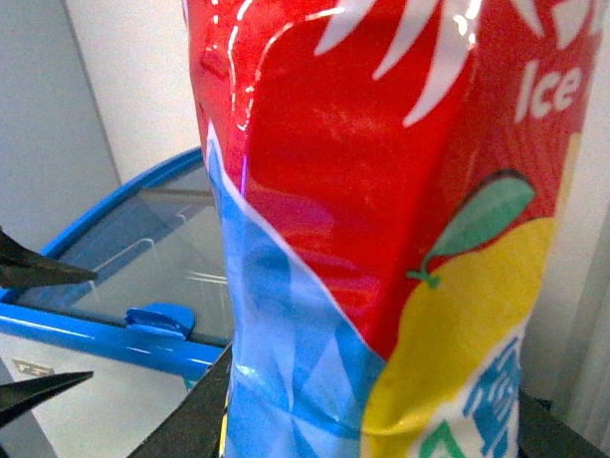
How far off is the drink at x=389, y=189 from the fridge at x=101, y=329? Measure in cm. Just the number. 52.1
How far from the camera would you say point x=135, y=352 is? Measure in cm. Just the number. 45.3
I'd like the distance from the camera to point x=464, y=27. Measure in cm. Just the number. 4.9
